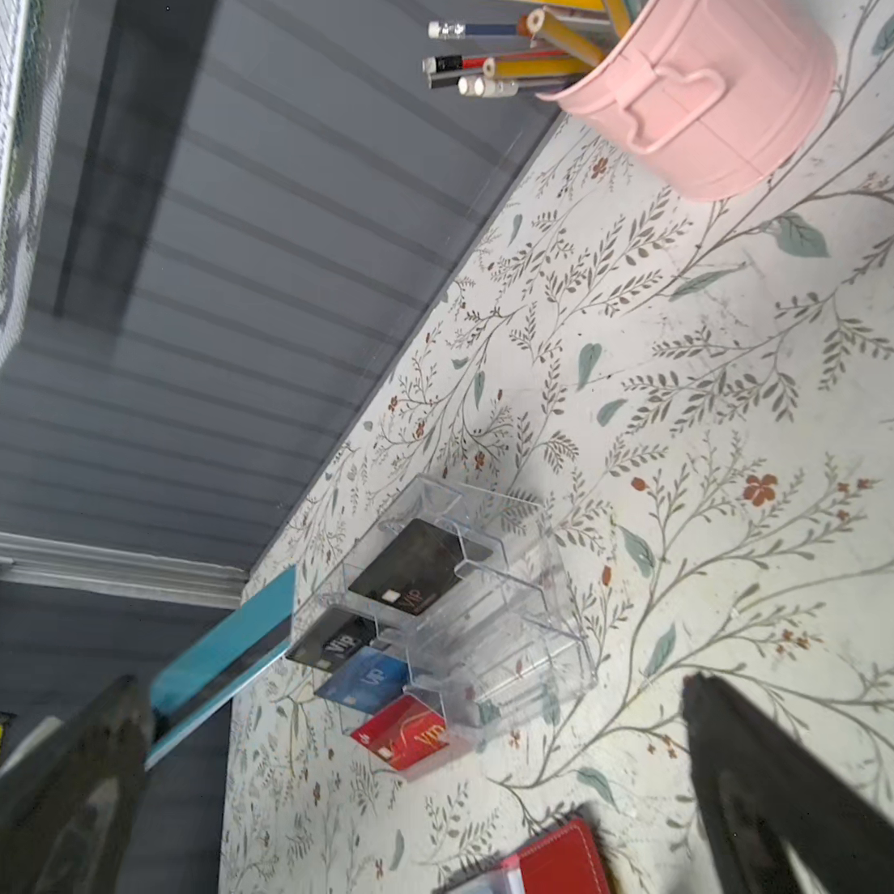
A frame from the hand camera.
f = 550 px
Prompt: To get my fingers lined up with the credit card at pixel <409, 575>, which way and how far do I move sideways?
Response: Left: 0.4 cm.

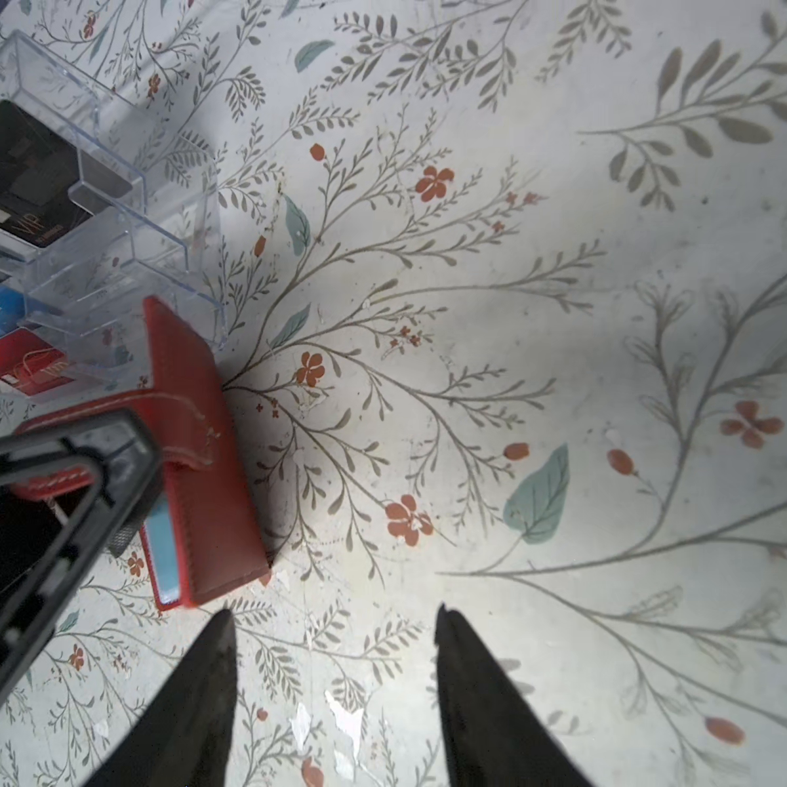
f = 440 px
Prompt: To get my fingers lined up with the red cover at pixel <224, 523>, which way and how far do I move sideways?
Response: Left: 4.4 cm.

